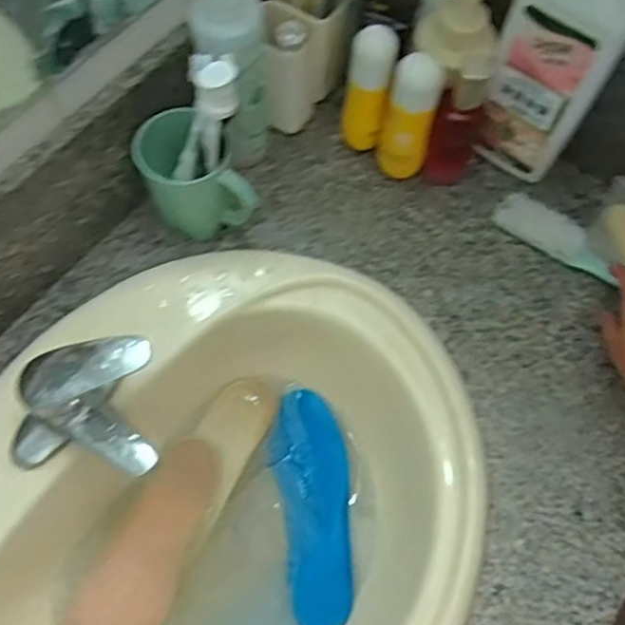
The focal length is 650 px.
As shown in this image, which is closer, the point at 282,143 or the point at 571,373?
the point at 571,373

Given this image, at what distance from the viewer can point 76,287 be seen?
2.099ft

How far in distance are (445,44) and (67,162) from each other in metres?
0.355

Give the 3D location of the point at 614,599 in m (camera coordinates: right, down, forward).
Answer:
(0.254, 0.242, 0.544)

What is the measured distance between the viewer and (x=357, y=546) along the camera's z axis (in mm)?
629

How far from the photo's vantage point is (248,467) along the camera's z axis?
65.5 centimetres

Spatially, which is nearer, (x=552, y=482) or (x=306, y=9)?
(x=552, y=482)

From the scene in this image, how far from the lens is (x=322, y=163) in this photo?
2.263 feet

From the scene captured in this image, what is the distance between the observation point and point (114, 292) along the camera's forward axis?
0.629m

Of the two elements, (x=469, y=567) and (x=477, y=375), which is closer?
(x=469, y=567)

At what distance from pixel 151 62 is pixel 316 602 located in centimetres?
51.6

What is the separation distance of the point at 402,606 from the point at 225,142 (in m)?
0.433

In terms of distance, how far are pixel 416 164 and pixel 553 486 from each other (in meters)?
0.342

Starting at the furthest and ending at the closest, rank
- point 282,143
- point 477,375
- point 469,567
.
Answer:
point 282,143
point 477,375
point 469,567

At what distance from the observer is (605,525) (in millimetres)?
567

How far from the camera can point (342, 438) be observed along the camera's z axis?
669mm

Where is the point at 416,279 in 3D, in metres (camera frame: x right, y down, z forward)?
(0.104, -0.033, 0.652)

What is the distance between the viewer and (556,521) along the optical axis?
566 mm

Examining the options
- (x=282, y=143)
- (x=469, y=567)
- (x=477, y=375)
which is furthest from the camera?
(x=282, y=143)

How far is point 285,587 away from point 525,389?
29.6cm

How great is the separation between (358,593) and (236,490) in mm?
152

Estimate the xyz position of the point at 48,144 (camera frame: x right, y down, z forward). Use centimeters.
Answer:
(-21.4, -13.6, 52.9)

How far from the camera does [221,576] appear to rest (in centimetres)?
61.7
